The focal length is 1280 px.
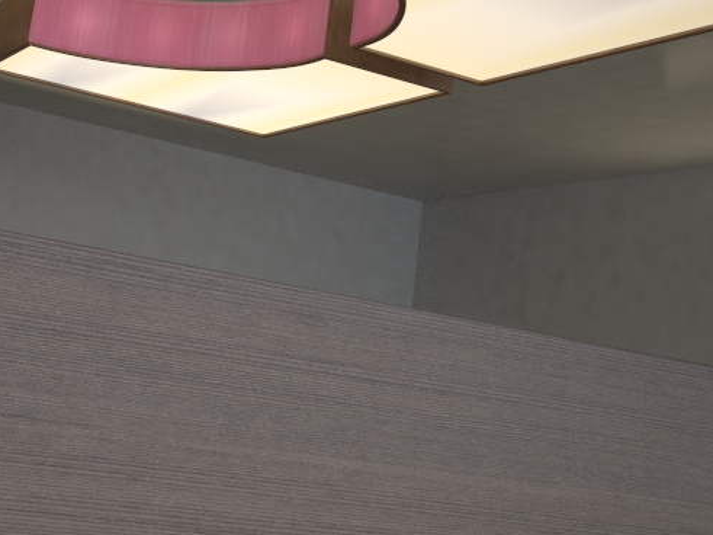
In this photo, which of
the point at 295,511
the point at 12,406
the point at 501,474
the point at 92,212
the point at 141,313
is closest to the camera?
the point at 12,406

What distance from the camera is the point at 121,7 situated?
13.1 feet

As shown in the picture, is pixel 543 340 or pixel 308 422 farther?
pixel 543 340

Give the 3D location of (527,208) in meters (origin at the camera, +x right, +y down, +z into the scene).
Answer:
(1.09, -0.38, 8.40)

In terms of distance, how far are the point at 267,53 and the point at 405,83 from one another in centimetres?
43

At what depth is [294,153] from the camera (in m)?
8.15

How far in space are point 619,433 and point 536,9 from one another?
1.77 metres

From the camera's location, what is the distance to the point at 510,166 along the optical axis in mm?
7810

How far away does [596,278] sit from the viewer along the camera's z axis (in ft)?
25.6

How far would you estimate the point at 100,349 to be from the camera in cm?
118

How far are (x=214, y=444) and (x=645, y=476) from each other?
558mm

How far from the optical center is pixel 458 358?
141 cm

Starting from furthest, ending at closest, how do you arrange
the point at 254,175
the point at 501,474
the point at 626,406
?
1. the point at 254,175
2. the point at 626,406
3. the point at 501,474

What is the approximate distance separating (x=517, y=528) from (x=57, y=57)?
2.98 meters

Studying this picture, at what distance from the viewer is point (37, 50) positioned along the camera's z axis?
397 centimetres

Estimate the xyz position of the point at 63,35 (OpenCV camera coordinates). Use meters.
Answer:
(-0.92, -0.72, 3.93)

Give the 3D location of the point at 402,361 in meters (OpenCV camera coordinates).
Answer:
(0.05, 0.10, 1.37)

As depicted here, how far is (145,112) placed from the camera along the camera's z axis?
7.44m

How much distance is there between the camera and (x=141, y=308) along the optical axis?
121cm

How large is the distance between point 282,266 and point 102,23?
478cm

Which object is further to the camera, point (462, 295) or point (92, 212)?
point (462, 295)

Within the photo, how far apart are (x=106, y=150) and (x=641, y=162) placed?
10.5ft

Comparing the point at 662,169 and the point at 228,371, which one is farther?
the point at 662,169
